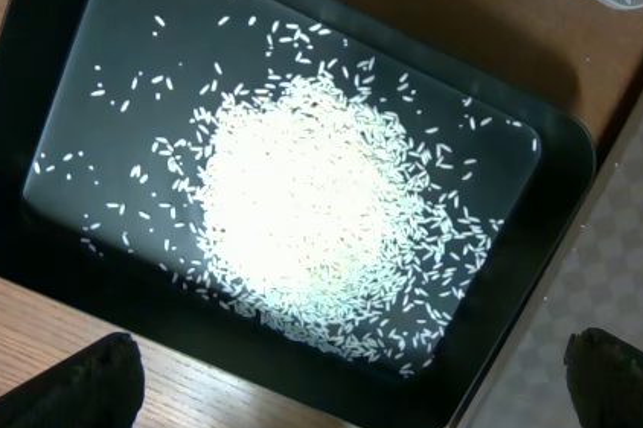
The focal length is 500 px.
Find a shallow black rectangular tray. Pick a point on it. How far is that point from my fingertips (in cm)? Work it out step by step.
Where the fingertips would meet: pixel (346, 357), depth: about 9.5 cm
Shallow black rectangular tray: pixel (6, 242), depth: about 25.8 cm
Forward = object depth - fingertip depth = 25.8 - 9.5 = 16.3 cm
Right of the fingertips: about -18.1 cm
Down from the fingertips: about -0.2 cm
Total distance = sqrt(forward^2 + right^2 + down^2) = sqrt(16.3^2 + (-18.1)^2 + (-0.2)^2) = 24.4 cm
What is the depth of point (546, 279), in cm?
27.8
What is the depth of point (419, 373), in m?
0.291
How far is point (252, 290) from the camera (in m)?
0.280
